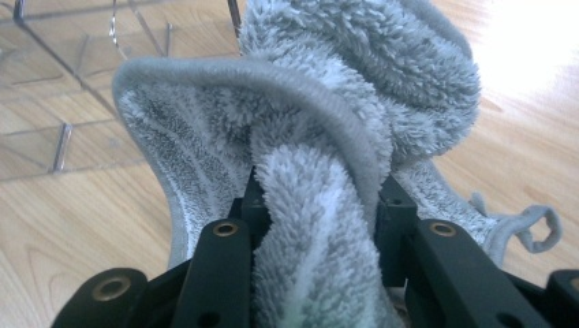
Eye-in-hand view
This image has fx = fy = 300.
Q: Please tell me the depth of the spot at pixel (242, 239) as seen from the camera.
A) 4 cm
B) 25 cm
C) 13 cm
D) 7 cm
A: D
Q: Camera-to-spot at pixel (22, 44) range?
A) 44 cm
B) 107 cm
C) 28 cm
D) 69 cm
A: C
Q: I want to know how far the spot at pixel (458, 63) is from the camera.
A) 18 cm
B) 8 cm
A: B
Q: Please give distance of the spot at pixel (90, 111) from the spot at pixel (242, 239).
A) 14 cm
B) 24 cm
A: B
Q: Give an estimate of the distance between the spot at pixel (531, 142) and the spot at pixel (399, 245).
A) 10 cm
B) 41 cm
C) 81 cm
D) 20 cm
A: D
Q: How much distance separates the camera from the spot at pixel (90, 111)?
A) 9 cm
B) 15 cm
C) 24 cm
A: C
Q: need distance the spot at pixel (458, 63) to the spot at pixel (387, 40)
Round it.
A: 2 cm.
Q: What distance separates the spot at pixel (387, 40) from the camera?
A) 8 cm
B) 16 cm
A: A
